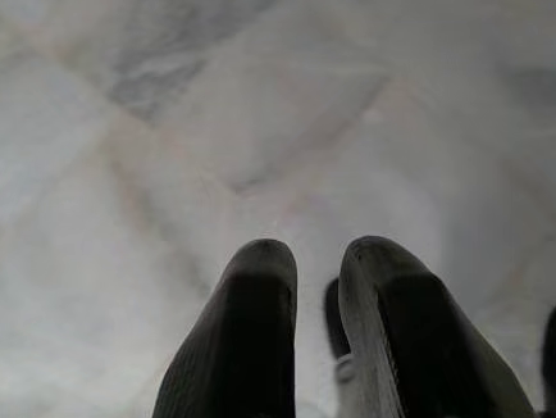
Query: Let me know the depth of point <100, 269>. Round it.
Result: 70 centimeters.
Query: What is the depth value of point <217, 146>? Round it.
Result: 69 centimeters.
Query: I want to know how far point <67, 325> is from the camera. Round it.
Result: 70 centimeters.
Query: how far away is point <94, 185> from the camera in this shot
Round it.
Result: 71 centimeters.
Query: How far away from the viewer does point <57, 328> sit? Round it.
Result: 70 centimeters.
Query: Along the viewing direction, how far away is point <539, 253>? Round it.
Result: 64 centimeters.
